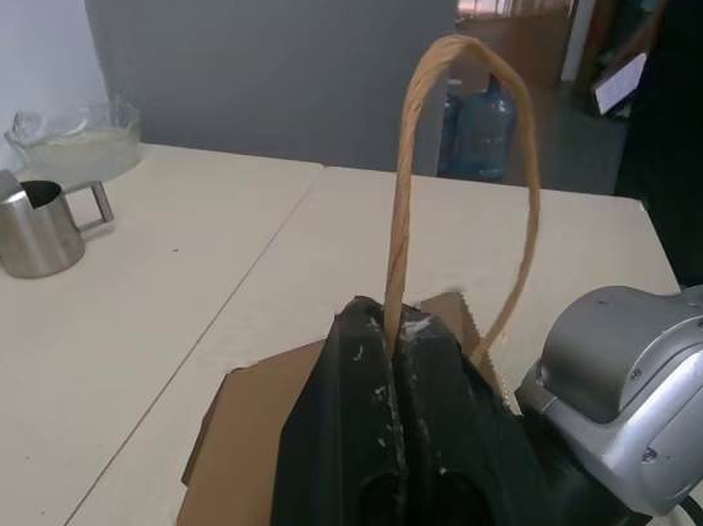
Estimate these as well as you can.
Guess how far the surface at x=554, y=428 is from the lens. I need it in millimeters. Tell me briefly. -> The surface at x=554, y=428 lies at roughly 190 mm from the camera.
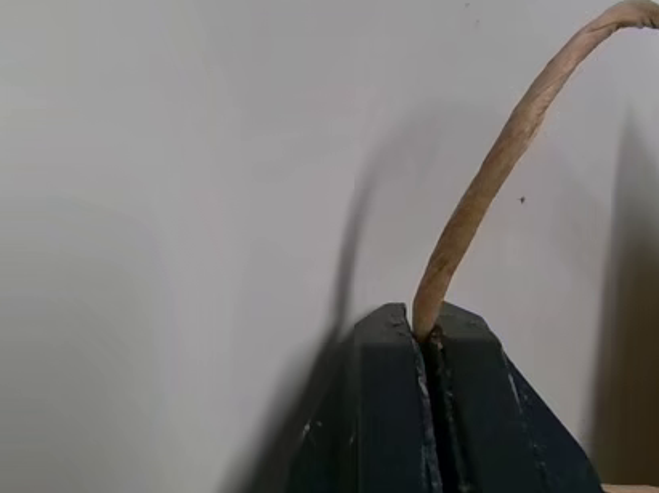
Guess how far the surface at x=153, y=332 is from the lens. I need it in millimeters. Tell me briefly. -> The surface at x=153, y=332 lies at roughly 75 mm from the camera.
